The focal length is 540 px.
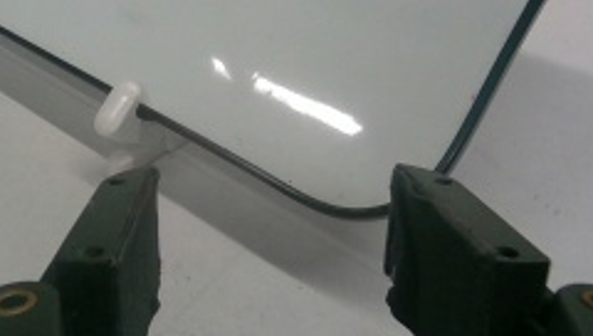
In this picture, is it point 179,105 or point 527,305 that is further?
point 179,105

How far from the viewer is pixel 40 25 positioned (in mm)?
220

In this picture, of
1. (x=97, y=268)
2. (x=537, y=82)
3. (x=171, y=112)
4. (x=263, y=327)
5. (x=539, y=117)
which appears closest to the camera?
(x=97, y=268)

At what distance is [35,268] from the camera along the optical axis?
174 mm

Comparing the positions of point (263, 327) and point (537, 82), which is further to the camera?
point (537, 82)

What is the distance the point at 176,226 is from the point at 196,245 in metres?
0.012

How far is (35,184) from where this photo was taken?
0.203 meters

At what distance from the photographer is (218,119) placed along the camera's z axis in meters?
0.185

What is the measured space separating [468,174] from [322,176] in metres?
0.087

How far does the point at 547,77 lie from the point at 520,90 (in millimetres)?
22

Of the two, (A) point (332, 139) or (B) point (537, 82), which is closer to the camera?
(A) point (332, 139)

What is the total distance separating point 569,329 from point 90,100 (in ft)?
0.738

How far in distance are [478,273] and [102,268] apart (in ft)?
0.165

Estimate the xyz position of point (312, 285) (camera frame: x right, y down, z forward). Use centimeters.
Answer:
(0.5, 3.9, 18.2)

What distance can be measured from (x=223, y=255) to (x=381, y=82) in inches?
3.09

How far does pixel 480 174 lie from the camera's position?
231 millimetres

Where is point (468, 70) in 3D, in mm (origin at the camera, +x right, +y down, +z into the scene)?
(49, -28, 164)

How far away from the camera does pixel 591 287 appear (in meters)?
0.075

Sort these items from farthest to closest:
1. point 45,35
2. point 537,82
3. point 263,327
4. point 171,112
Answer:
point 537,82 > point 45,35 > point 171,112 > point 263,327

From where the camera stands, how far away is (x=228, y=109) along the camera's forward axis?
18.4cm

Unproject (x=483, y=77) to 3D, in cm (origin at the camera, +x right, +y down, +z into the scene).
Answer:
(5.2, -2.6, 16.2)

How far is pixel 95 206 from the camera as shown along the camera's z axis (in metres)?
0.083

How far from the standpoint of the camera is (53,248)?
181mm
